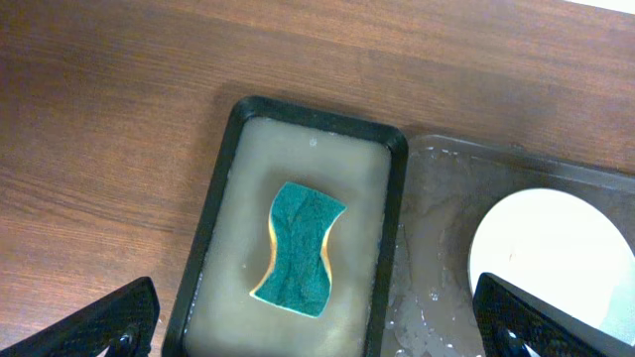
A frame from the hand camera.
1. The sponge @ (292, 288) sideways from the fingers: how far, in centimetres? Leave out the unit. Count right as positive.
-2.4
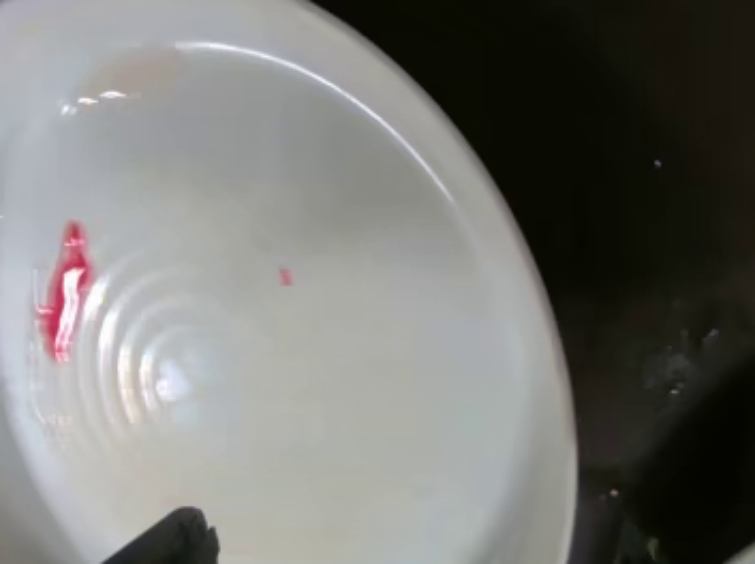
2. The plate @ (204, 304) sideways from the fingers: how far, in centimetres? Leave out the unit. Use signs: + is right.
-4.9
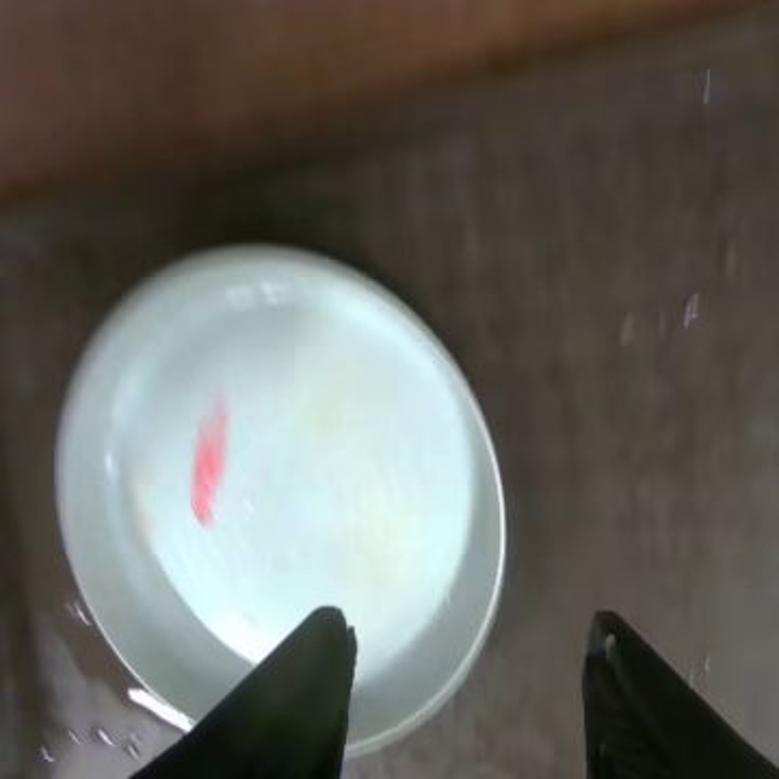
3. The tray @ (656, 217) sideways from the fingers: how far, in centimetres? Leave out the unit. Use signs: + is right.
6.4
